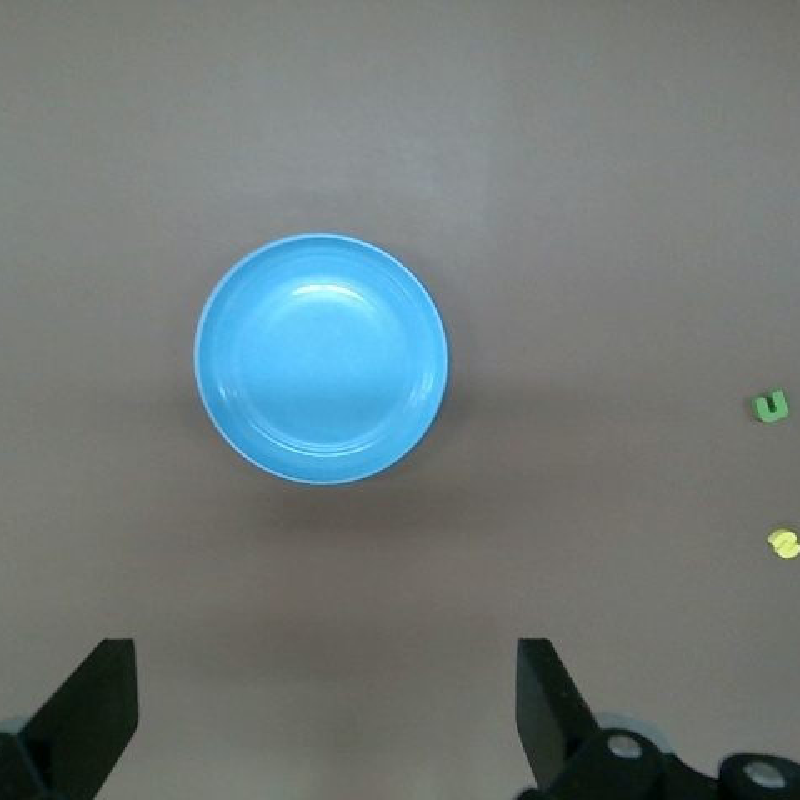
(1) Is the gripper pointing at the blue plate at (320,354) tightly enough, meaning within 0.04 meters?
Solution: No
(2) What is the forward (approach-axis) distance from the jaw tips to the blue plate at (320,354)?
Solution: To be level with the blue plate at (320,354), the gripper must still advance 367 millimeters.
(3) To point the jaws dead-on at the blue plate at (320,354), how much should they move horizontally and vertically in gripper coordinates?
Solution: To center the blue plate at (320,354) on the tool axis, the gripper moves 29 millimeters to the left and 73 millimeters up.
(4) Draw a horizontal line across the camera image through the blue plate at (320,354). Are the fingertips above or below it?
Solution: The fingertips appear below the blue plate at (320,354) in the camera image.
